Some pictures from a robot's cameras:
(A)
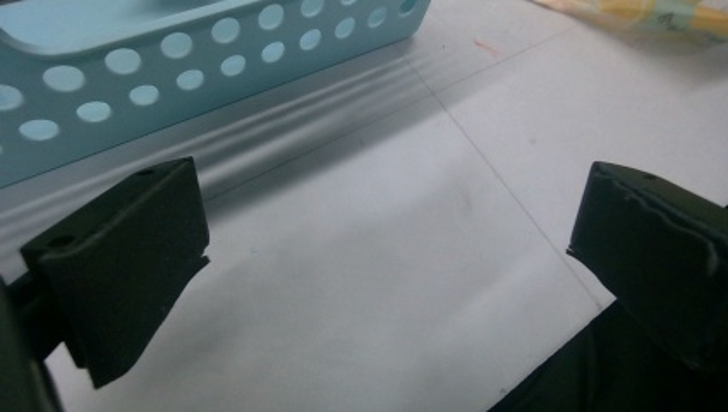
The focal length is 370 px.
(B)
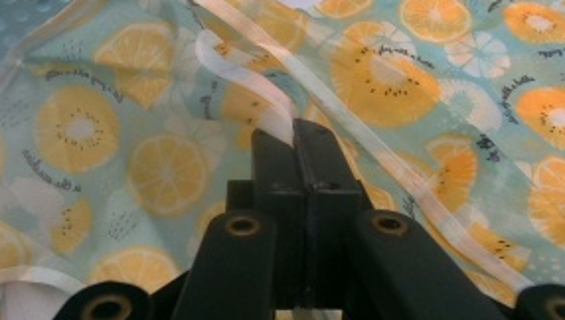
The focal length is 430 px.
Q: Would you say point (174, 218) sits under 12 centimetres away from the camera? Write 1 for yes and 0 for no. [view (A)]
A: 1
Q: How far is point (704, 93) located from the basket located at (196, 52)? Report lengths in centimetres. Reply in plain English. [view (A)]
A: Roughly 24.1 centimetres.
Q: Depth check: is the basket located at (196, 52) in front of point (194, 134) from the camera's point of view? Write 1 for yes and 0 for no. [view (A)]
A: 1
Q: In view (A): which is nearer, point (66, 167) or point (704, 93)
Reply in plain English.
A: It's point (66, 167).
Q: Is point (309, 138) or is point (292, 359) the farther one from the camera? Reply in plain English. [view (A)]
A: Point (309, 138), by depth.
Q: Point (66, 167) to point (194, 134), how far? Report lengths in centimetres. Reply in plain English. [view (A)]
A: It comes to 4.4 centimetres.
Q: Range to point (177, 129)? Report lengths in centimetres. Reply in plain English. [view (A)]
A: 14.2 centimetres from the camera.
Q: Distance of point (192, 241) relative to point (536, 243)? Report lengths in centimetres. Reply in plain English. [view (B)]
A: It's about 17.9 centimetres.
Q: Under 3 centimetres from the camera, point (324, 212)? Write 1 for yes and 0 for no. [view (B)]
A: 0
